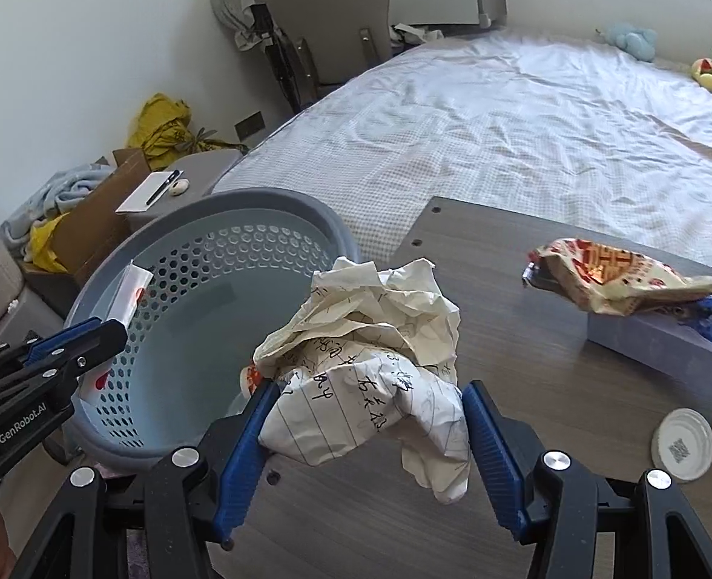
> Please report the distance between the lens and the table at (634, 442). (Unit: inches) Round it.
Roughly 6 in
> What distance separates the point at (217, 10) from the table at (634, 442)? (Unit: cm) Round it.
Roughly 176 cm
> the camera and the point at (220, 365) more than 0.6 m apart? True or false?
False
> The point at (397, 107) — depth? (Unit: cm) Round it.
Roughly 70 cm
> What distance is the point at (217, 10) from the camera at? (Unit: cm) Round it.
Roughly 115 cm
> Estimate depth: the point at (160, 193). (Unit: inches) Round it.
Roughly 32 in
